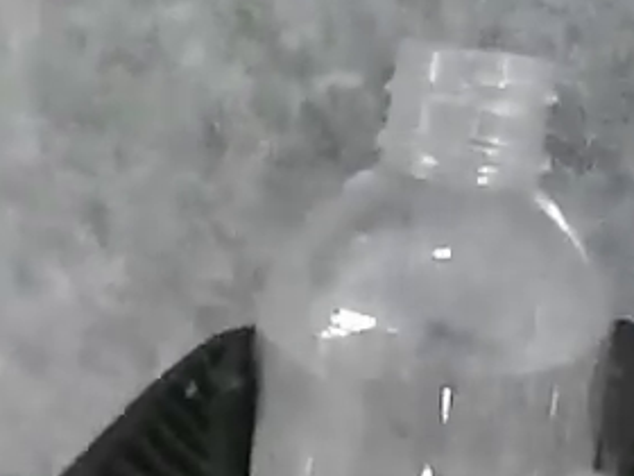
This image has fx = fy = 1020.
Give me the range from the camera to the spot at <227, 343>.
A. 0.278m B. 0.601m C. 0.060m D. 0.129m
D
what is distance of the spot at <571, 429> to the camera
A. 0.264m B. 0.138m
B
does the camera sit more than 0.064m from the spot at <186, 372>
A. Yes B. No
A
How far away from the viewer does the spot at <100, 189> sit?
A. 0.149m B. 0.320m C. 0.689m
A
How far does the camera sit from the spot at <540, 159>?
A. 0.142m B. 0.310m
A
What's the distance from my viewpoint to the spot at <583, 159>?
A. 0.323m B. 0.218m C. 0.147m
C
From this vantage point, how far off is the spot at <372, 255>?
A. 0.046m B. 0.079m C. 0.136m
C
Please determine how far apart the spot at <583, 159> and the spot at <540, 159> are.
0.010m
